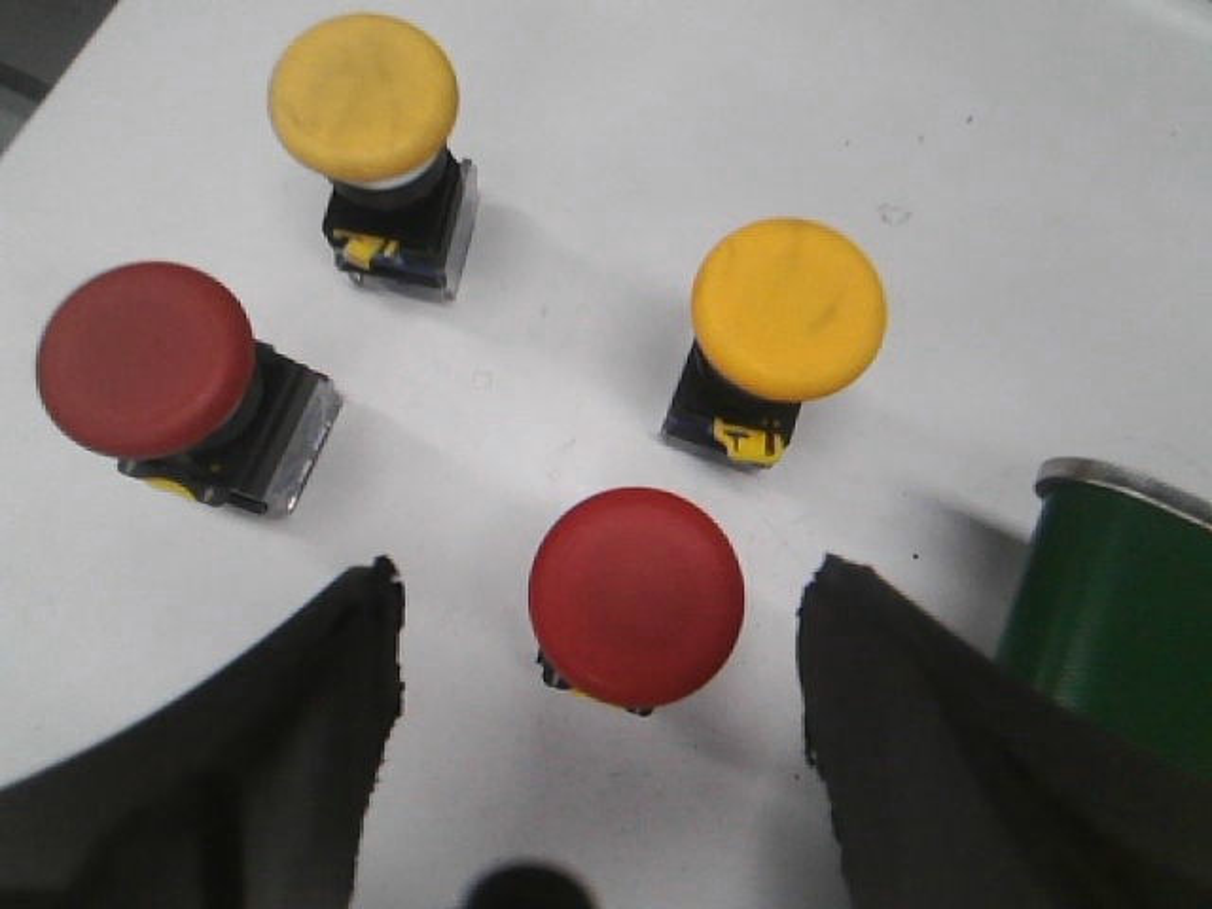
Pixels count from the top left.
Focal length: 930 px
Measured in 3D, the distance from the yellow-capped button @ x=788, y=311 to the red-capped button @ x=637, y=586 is 6 cm.
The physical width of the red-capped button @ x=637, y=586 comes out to 4 cm.
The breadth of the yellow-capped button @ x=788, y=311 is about 4 cm.
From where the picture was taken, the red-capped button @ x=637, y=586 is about 16 cm away.
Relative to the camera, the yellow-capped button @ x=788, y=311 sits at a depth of 18 cm.
